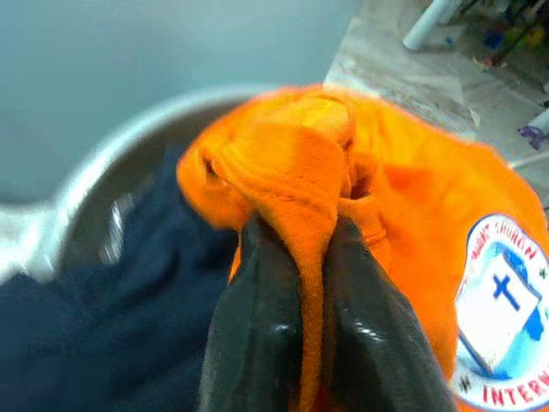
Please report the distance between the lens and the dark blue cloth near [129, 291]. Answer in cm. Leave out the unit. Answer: 15.2
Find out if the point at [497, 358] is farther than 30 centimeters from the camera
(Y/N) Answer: N
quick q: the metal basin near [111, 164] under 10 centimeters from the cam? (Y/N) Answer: N
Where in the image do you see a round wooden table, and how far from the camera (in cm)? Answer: no round wooden table in this image
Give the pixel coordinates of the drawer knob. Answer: can't see any drawer knob
